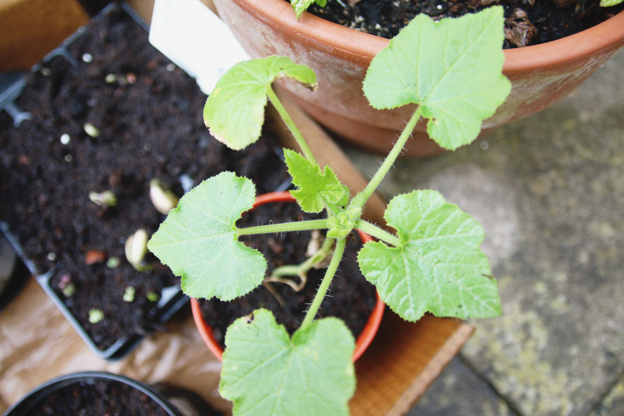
Depth-wise, the seed in soil at pixel 136,249 exceeds the green leaf at pixel 443,73 by 99 mm.
The distance separating the hairy stem at pixel 389,159 and the green leaf at pixel 443,73 is roughly 43 mm.
Seen from the camera, the terracotta plant pot at pixel 363,335 lies further off than the hairy stem at pixel 389,159 by about 63 mm.
The distance between the lens and the point at 269,353 is 244 mm.
The camera's distance to the point at 595,244 comes out to 431 mm.
Of the point at 1,255 and the point at 172,237, the more distant from the viewpoint is the point at 1,255.
